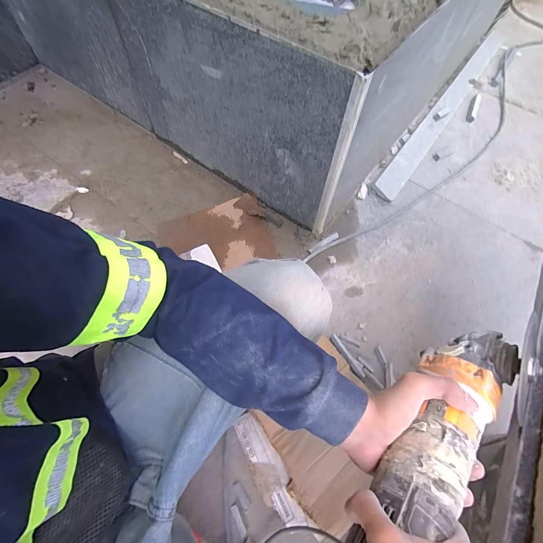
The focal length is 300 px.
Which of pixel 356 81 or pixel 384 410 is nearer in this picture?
pixel 384 410

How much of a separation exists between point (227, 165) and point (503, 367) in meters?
0.718

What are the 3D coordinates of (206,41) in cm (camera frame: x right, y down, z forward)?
(-12.0, -42.2, 54.5)

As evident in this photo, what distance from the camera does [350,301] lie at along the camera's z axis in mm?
702

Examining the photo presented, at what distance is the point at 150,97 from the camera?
0.766 metres

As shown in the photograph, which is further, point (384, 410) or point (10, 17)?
point (10, 17)

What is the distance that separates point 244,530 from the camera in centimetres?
50.2

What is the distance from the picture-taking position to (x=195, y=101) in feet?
2.224

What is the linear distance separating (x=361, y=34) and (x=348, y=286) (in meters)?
0.487

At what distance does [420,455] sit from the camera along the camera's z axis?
0.237 m

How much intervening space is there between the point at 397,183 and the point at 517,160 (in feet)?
1.454

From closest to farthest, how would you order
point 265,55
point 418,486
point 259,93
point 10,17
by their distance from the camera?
1. point 418,486
2. point 265,55
3. point 259,93
4. point 10,17

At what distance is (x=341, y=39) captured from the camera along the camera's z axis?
1.608 ft

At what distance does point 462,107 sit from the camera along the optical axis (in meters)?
1.049

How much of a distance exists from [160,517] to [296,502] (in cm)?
32.2

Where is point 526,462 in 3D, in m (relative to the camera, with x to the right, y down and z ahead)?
(0.232, 0.174, 0.271)

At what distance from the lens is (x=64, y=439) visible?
0.768 ft

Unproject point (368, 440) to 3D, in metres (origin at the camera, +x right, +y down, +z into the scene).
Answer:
(0.084, 0.146, 0.256)

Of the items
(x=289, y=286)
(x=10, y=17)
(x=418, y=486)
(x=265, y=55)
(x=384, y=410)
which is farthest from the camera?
(x=10, y=17)

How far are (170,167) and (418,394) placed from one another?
2.769 feet

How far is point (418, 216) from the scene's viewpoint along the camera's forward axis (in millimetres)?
828

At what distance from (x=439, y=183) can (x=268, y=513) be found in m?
0.926

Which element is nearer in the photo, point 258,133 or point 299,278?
point 299,278
